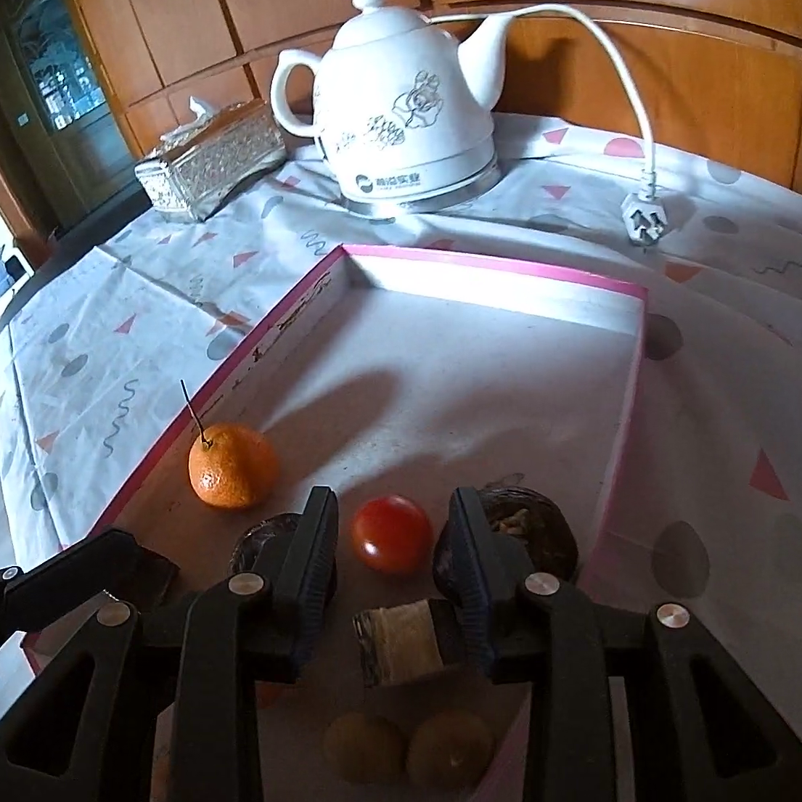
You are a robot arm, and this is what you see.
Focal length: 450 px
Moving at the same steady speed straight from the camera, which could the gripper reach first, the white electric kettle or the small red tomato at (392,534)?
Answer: the small red tomato
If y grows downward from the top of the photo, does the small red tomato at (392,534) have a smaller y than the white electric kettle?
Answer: no
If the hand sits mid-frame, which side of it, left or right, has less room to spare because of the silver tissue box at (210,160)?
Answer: left
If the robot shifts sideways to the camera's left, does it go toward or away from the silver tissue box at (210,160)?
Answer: toward
